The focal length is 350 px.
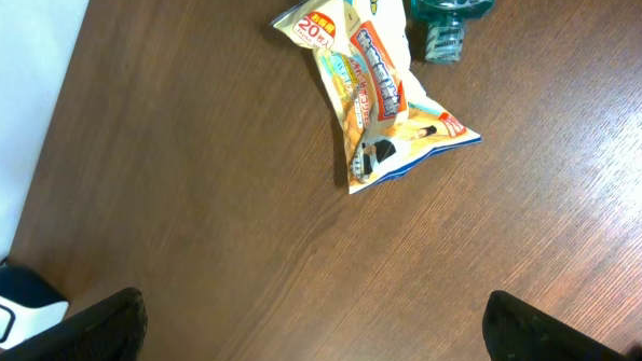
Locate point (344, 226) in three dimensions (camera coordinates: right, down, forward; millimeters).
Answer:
(27, 53, 402)

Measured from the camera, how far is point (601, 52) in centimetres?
31.7

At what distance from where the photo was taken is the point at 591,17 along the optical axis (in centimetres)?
31.5

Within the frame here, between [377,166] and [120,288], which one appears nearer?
[377,166]

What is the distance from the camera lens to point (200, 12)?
16.15 inches

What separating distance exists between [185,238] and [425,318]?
315 mm

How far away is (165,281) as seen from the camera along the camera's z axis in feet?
1.572

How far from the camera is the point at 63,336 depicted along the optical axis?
6.5 cm

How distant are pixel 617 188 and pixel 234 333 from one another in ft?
1.502

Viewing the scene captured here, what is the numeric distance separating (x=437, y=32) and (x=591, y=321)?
32.2 centimetres

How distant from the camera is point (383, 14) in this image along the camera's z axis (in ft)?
1.062

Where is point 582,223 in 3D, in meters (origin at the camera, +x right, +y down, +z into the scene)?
(0.252, 0.042, 0.341)

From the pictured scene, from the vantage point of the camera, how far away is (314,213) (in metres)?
0.409

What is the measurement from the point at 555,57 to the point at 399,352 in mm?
349

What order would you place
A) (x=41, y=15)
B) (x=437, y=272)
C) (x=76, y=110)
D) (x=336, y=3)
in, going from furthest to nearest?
(x=76, y=110)
(x=41, y=15)
(x=437, y=272)
(x=336, y=3)

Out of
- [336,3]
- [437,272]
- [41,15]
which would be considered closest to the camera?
[336,3]

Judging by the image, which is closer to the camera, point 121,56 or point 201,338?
point 121,56

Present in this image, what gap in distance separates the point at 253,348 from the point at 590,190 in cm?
42.4

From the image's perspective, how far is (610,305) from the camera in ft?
1.133

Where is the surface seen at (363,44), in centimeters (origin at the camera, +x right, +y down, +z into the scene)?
(3.5, -11.5, 29.7)

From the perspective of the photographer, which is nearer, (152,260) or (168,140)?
(168,140)

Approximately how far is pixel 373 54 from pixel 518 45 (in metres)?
0.148

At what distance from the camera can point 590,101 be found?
1.064 feet
